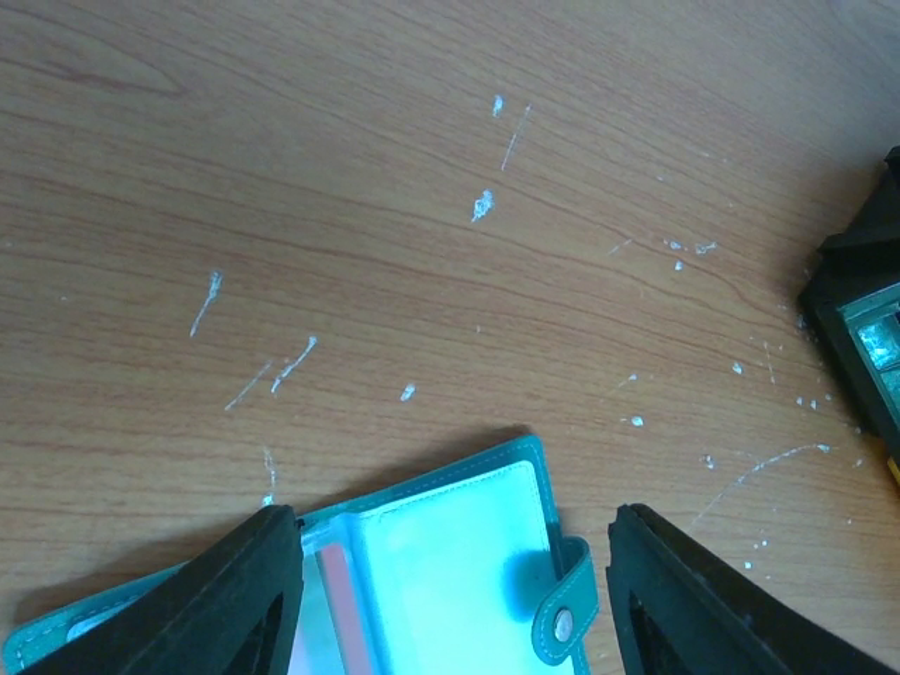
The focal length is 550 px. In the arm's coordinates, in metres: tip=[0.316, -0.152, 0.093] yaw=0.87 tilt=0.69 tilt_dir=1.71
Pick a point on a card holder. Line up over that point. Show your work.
Card holder: pixel (447, 570)
Where the gripper would land: (323, 469)
Offset right in the image ≈ 0.035 m
Offset up in the image ≈ -0.032 m
Image right, in the arm's axes = (cos(yaw), sin(yaw)) = (cos(0.87), sin(0.87)) = (0.645, 0.764)
Image up, in the arm's axes = (-sin(yaw), cos(yaw)) = (-0.764, 0.645)
Move = offset right × image right + offset up × image up = 0.035 × (0.645, 0.764) + (-0.032) × (-0.764, 0.645) = (0.047, 0.006) m
Goal = tip + move = (0.316, -0.152) + (0.047, 0.006) = (0.363, -0.146) m
Distance to move = √(0.047² + 0.006²) = 0.047 m
Lined up before the move (within 0.02 m)? 0.047 ≥ 0.02, so no
